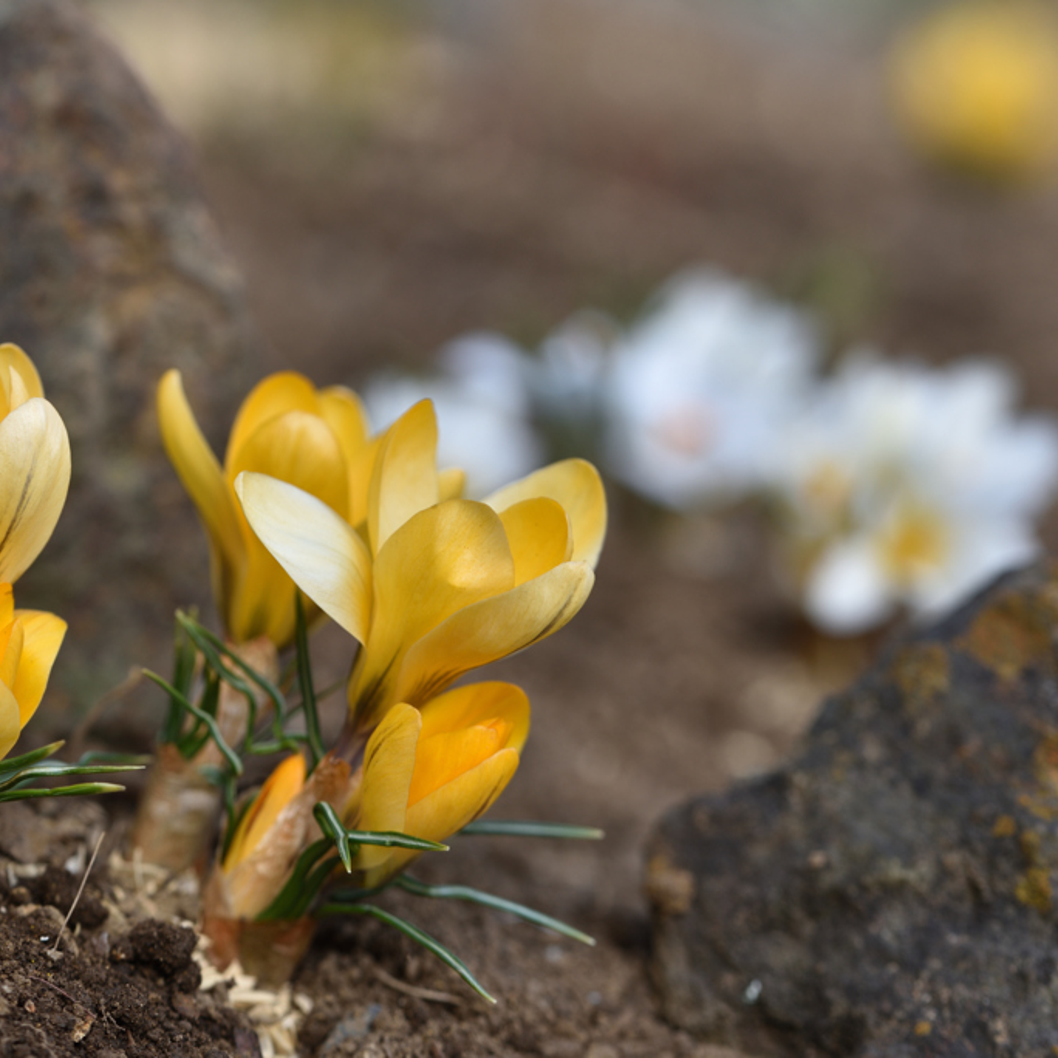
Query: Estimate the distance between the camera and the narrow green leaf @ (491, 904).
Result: about 9.1 inches
